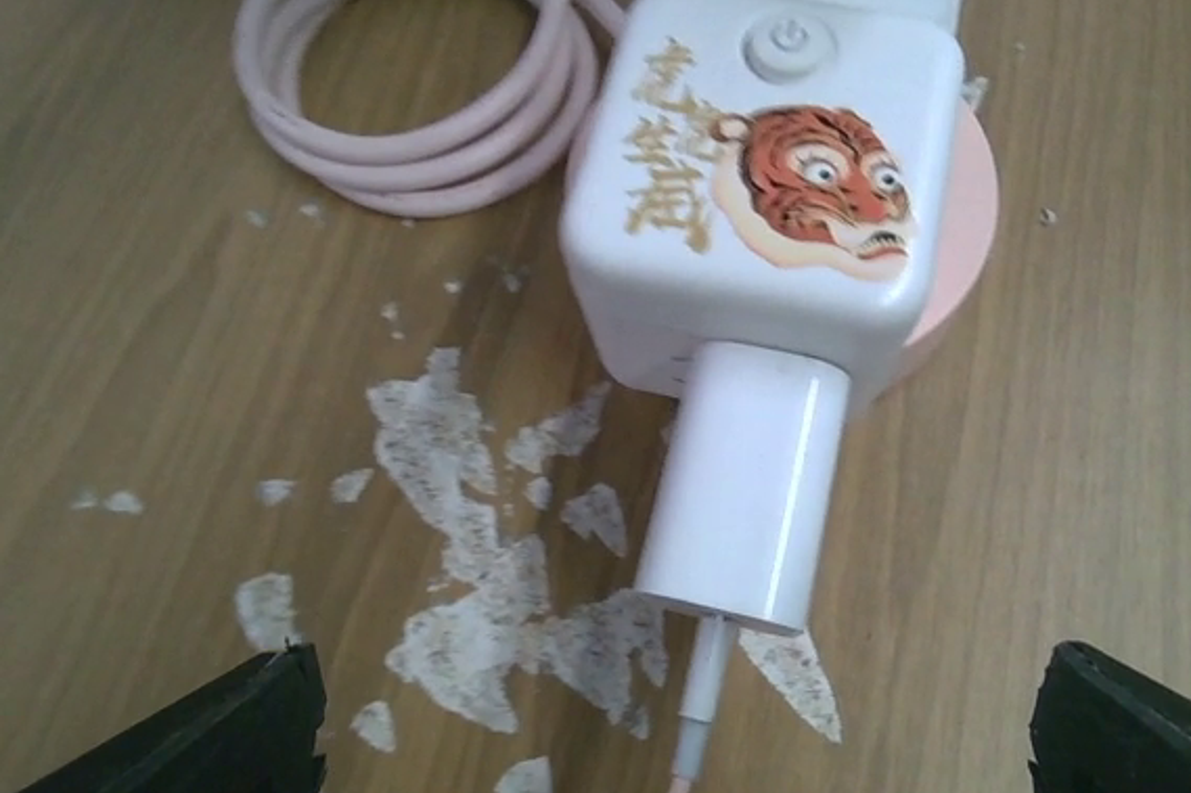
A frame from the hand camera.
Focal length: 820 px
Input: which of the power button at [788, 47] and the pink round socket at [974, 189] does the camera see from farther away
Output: The pink round socket is deeper.
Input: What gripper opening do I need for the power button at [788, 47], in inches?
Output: Roughly 0.5 inches.
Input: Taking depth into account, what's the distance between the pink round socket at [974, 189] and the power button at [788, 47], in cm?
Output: Approximately 7.8 centimeters.
